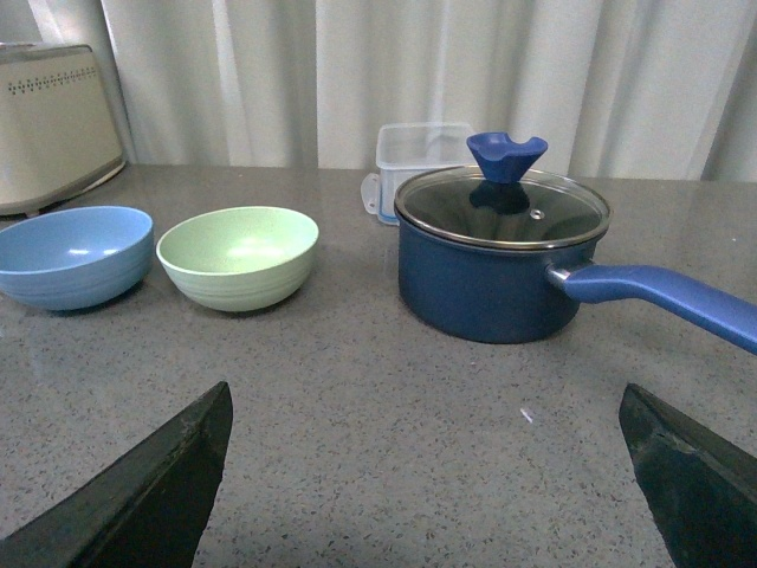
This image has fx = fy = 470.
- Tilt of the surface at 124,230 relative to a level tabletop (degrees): 65
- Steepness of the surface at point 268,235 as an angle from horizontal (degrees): 65
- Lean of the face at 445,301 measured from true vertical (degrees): 3
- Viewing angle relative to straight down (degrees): 60
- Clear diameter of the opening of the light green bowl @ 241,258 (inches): 5
